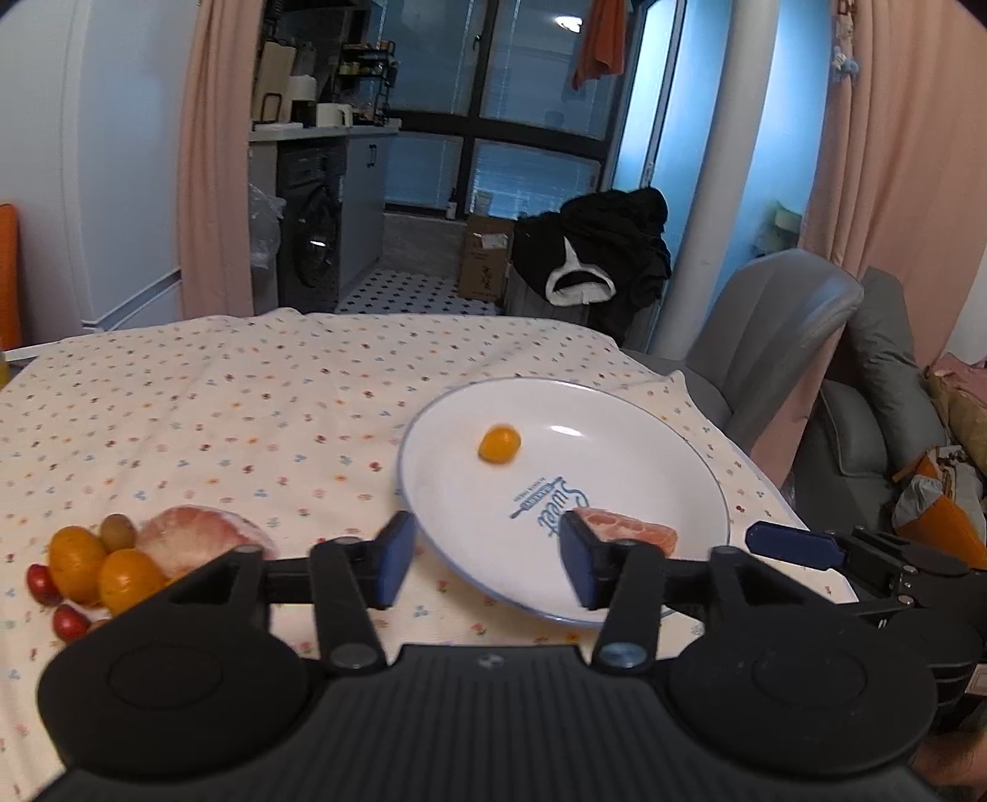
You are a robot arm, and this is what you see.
> Can you estimate how wide the kumquat seen at (498, 443) actually is?
2.5 centimetres
> Estimate depth: the kumquat seen at (498, 443).
30.5 centimetres
> Looking at this photo, what's the depth of the white plate seen at (642, 432)?
33.1 centimetres
